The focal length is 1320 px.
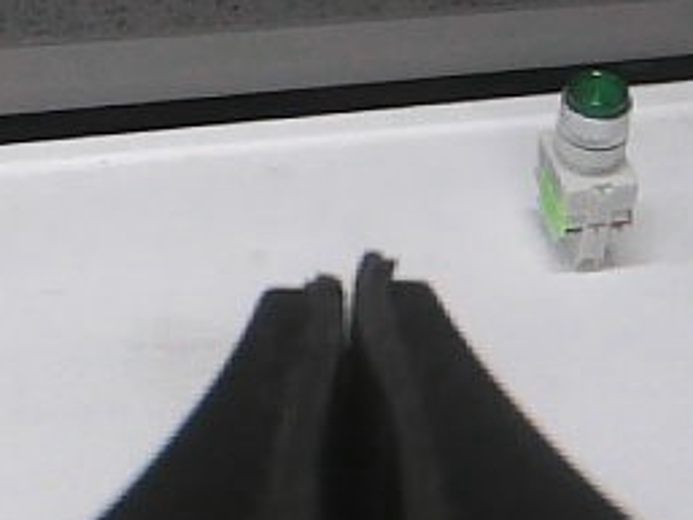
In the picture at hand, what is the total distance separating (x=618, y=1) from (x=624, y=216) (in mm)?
122

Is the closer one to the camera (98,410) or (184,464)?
(184,464)

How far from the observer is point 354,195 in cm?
56.2

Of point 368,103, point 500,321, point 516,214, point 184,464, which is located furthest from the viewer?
point 368,103

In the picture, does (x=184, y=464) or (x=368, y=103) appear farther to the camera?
(x=368, y=103)

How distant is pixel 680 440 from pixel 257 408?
40.6 centimetres

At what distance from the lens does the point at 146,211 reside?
54.7cm

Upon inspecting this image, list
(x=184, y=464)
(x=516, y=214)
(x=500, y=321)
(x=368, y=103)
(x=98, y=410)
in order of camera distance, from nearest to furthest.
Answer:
1. (x=184, y=464)
2. (x=98, y=410)
3. (x=500, y=321)
4. (x=516, y=214)
5. (x=368, y=103)

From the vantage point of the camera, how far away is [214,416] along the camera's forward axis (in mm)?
97

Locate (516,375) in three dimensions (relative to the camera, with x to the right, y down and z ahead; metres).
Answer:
(0.062, 0.042, 0.498)

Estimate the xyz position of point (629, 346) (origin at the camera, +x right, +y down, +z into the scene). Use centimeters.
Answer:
(10.7, 3.2, 51.0)

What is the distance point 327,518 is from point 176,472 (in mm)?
11

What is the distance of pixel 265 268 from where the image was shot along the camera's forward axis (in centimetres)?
53.0

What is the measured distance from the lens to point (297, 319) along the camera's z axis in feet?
0.378

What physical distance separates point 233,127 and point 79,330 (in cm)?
13.0

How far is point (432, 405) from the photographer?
0.097 metres

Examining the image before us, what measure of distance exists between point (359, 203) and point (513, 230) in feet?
0.213

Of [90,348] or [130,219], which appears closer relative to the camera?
[90,348]

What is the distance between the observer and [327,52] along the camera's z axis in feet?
1.902

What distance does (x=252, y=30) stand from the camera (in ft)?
1.827

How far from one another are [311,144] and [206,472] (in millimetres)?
499

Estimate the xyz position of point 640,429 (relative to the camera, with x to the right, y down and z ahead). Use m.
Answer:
(0.104, 0.059, 0.483)

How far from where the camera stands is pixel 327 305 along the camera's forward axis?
119 mm
